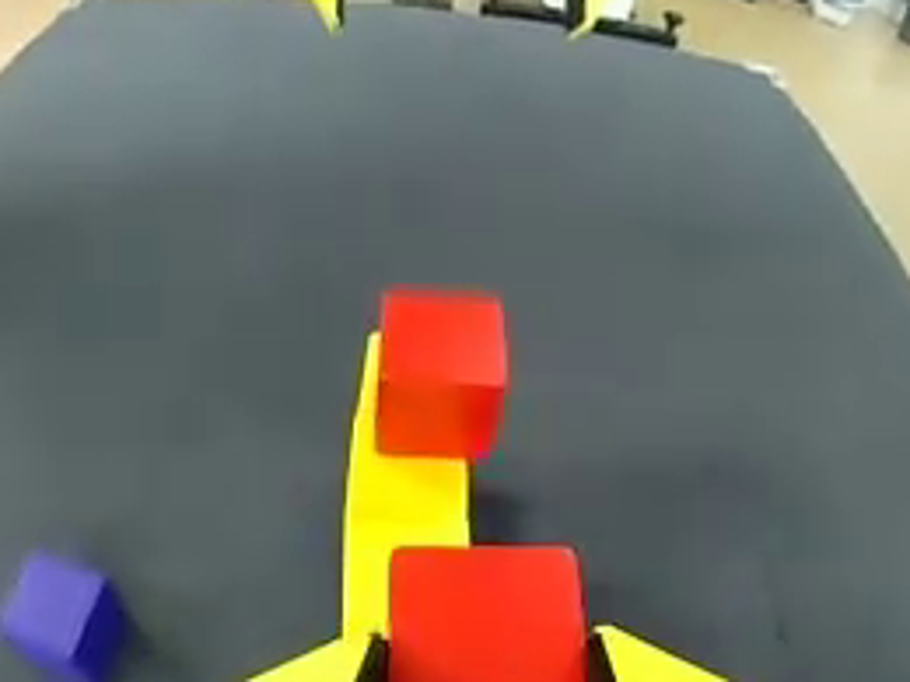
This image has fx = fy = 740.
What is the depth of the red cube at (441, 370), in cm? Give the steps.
Real span ≈ 4.1 cm
Endpoints: (441, 292), (441, 456)
Span in the image = 456 - 292 = 164 px
Distance from the camera = focal length * real span / span in the image = 740 * 4.1 / 164 = 18.5 cm
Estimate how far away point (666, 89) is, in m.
0.581
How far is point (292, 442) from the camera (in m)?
0.288
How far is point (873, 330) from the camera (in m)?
0.413
